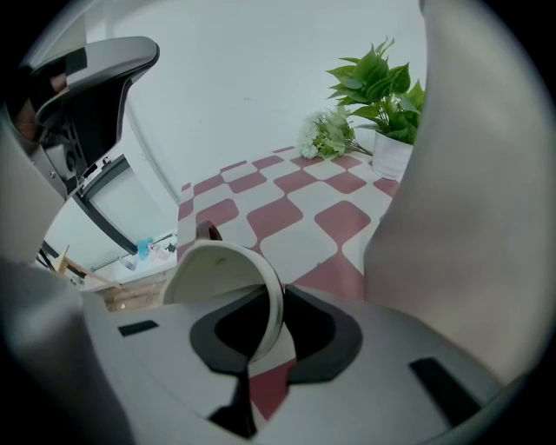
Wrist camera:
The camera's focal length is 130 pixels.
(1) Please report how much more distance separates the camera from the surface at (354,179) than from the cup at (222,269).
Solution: Around 0.16 m.
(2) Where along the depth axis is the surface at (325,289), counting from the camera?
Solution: Around 0.14 m.
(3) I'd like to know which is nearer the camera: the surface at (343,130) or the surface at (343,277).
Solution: The surface at (343,277).
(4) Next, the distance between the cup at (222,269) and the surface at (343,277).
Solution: Around 0.14 m.
